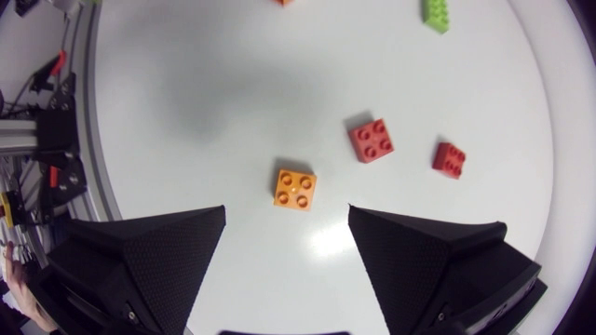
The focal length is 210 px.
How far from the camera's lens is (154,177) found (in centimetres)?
19.2

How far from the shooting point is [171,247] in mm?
61

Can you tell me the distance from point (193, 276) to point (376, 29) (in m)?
0.261

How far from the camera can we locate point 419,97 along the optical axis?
0.626ft

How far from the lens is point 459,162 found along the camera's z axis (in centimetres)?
17.4

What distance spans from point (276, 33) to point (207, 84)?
85 mm

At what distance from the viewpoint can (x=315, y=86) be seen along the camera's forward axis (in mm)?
190

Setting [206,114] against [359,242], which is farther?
[206,114]

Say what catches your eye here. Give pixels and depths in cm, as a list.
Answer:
- orange brick (293, 189): 17.5 cm

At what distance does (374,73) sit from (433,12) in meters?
0.130

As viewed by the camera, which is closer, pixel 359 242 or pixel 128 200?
pixel 359 242

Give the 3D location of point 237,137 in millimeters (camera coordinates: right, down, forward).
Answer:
(-48, -18, 191)

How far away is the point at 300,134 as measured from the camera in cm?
19.1

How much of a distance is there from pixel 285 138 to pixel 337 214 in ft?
0.289

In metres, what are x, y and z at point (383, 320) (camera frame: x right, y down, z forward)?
(0.130, 0.228, 0.207)

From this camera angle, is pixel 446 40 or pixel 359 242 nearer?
pixel 359 242

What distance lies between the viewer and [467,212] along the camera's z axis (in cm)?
19.8

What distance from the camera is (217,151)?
191mm
